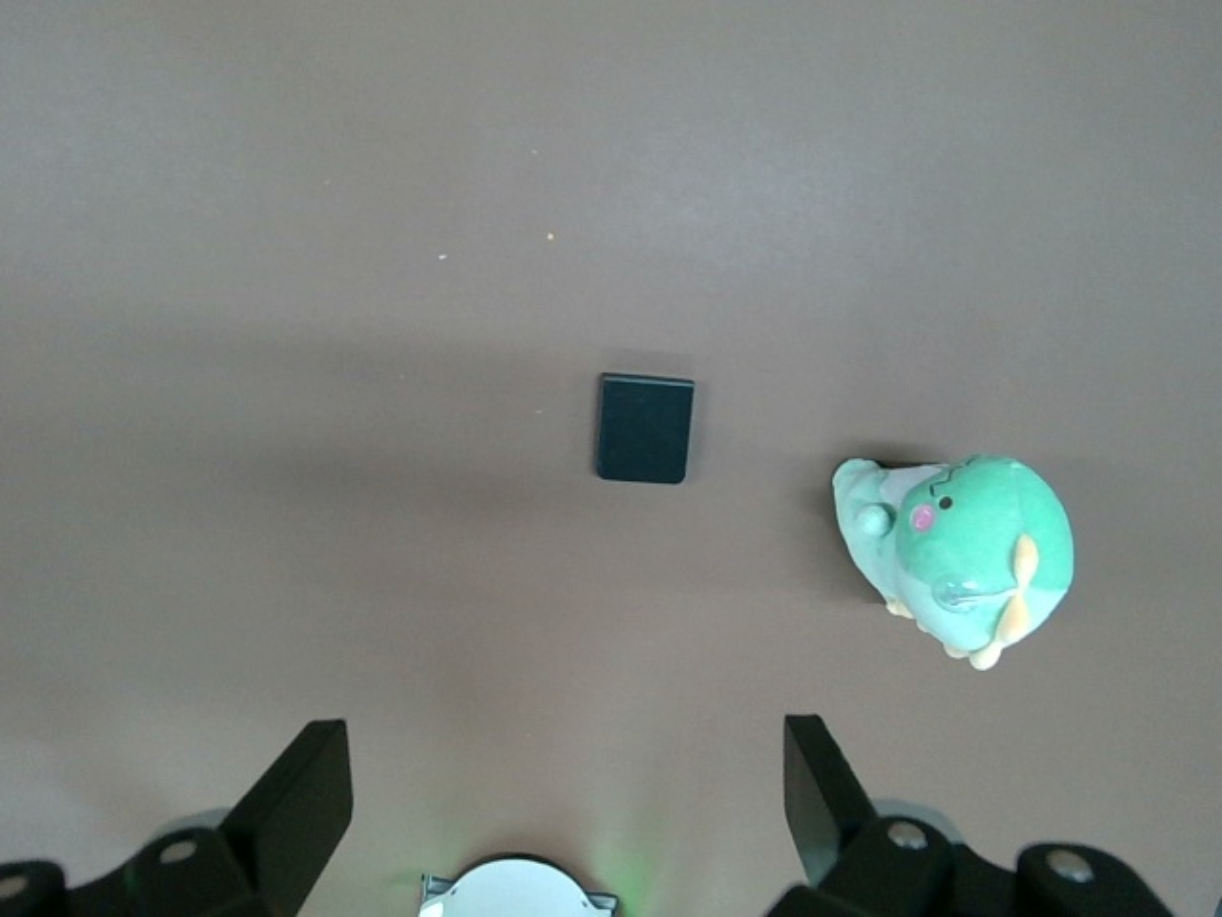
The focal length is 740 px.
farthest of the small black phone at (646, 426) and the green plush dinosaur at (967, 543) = small black phone
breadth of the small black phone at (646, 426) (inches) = 2.9
